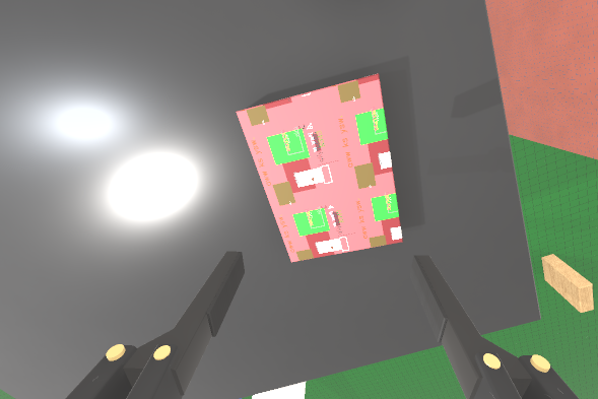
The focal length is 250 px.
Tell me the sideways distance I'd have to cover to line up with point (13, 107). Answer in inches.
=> 11.3 left
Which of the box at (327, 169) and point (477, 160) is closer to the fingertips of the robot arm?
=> box at (327, 169)
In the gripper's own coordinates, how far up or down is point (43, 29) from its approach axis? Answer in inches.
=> 5.1 up
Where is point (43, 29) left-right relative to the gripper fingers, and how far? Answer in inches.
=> 9.1 left
